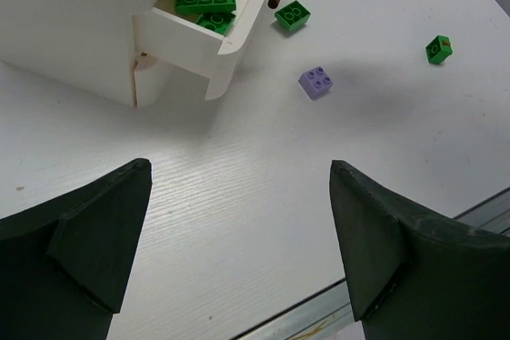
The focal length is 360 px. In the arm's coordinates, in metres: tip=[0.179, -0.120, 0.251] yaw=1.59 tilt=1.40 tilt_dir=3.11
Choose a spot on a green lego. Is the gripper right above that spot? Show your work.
Green lego: at (293, 16)
Spot straight below the gripper: (183, 259)
Offset right in the image ≈ 0.122 m
Offset up in the image ≈ 0.334 m
Image right, in the arm's axes = (cos(yaw), sin(yaw)) = (cos(1.59), sin(1.59)) = (-0.019, 1.000)
Image up, in the arm's axes = (-sin(yaw), cos(yaw)) = (-1.000, -0.019)
Move = offset right × image right + offset up × image up = 0.122 × (-0.019, 1.000) + 0.334 × (-1.000, -0.019) = (-0.336, 0.116) m
Target = tip + move = (0.179, -0.120) + (-0.336, 0.116) = (-0.157, -0.004) m
Length of the move = √((-0.336)² + 0.116²) = 0.355 m
Lined up (within 0.02 m)? 0.355 ≥ 0.02, so no
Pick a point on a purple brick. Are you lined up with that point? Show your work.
Purple brick: at (315, 82)
Spot straight below the gripper: (183, 259)
Offset right in the image ≈ 0.149 m
Offset up in the image ≈ 0.224 m
Image right, in the arm's axes = (cos(yaw), sin(yaw)) = (cos(1.59), sin(1.59)) = (-0.019, 1.000)
Image up, in the arm's axes = (-sin(yaw), cos(yaw)) = (-1.000, -0.019)
Move = offset right × image right + offset up × image up = 0.149 × (-0.019, 1.000) + 0.224 × (-1.000, -0.019) = (-0.227, 0.145) m
Target = tip + move = (0.179, -0.120) + (-0.227, 0.145) = (-0.048, 0.025) m
Length of the move = √((-0.227)² + 0.145²) = 0.269 m
Lined up (within 0.02 m)? 0.269 ≥ 0.02, so no
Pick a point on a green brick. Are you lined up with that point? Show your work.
Green brick: at (196, 0)
Spot straight below the gripper: (183, 259)
Offset right in the image ≈ -0.019 m (measured parallel to the ground, though from here the point appears right of the landing spot)
Offset up in the image ≈ 0.244 m
Image right, in the arm's axes = (cos(yaw), sin(yaw)) = (cos(1.59), sin(1.59)) = (-0.019, 1.000)
Image up, in the arm's axes = (-sin(yaw), cos(yaw)) = (-1.000, -0.019)
Move = offset right × image right + offset up × image up = -0.019 × (-0.019, 1.000) + 0.244 × (-1.000, -0.019) = (-0.244, -0.024) m
Target = tip + move = (0.179, -0.120) + (-0.244, -0.024) = (-0.065, -0.144) m
Length of the move = √((-0.244)² + (-0.024)²) = 0.245 m
Lined up (within 0.02 m)? 0.245 ≥ 0.02, so no
